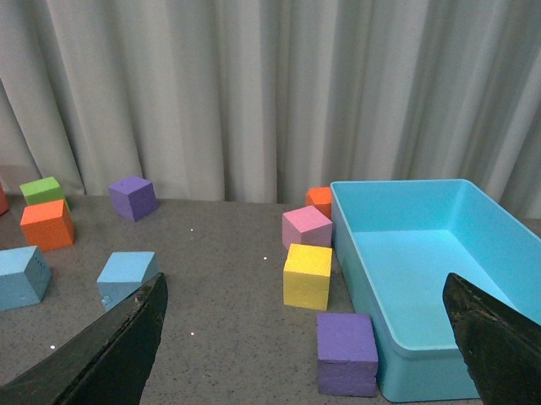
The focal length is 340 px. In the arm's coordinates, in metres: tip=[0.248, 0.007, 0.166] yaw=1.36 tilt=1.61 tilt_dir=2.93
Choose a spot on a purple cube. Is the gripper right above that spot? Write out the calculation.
Purple cube: pixel (347, 343)
Going straight down, the gripper lands: below the picture
Offset right in the picture ≈ 0.063 m
Offset up in the picture ≈ 0.158 m
Picture right, in the arm's axes = (cos(yaw), sin(yaw)) = (cos(1.36), sin(1.36)) = (0.209, 0.978)
Picture up, in the arm's axes = (-sin(yaw), cos(yaw)) = (-0.978, 0.209)
Move = offset right × picture right + offset up × picture up = 0.063 × (0.209, 0.978) + 0.158 × (-0.978, 0.209) = (-0.141, 0.095) m
Target = tip + move = (0.248, 0.007) + (-0.141, 0.095) = (0.107, 0.102) m
Length of the move = √((-0.141)² + 0.095²) = 0.170 m
Lined up (within 0.02 m)? 0.170 ≥ 0.02, so no
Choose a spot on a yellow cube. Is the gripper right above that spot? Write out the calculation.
Yellow cube: pixel (307, 269)
Going straight down, the gripper lands: below the picture
Offset right in the picture ≈ 0.033 m
Offset up in the picture ≈ 0.268 m
Picture right, in the arm's axes = (cos(yaw), sin(yaw)) = (cos(1.36), sin(1.36)) = (0.209, 0.978)
Picture up, in the arm's axes = (-sin(yaw), cos(yaw)) = (-0.978, 0.209)
Move = offset right × picture right + offset up × picture up = 0.033 × (0.209, 0.978) + 0.268 × (-0.978, 0.209) = (-0.255, 0.088) m
Target = tip + move = (0.248, 0.007) + (-0.255, 0.088) = (-0.007, 0.095) m
Length of the move = √((-0.255)² + 0.088²) = 0.270 m
Lined up (within 0.02 m)? 0.270 ≥ 0.02, so no
